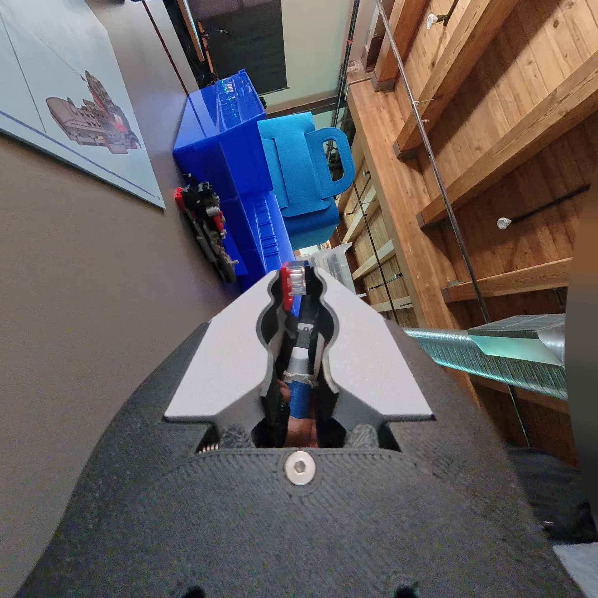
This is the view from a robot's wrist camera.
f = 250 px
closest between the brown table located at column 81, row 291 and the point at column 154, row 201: brown table located at column 81, row 291
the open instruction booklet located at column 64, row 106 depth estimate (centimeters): 11.5
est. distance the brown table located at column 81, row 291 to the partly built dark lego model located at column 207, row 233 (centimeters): 16.9
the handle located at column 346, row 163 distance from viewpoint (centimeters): 64.4
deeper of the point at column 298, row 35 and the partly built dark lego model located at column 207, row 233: point at column 298, row 35
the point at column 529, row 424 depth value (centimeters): 314.0
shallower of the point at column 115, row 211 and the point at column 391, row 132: point at column 115, row 211
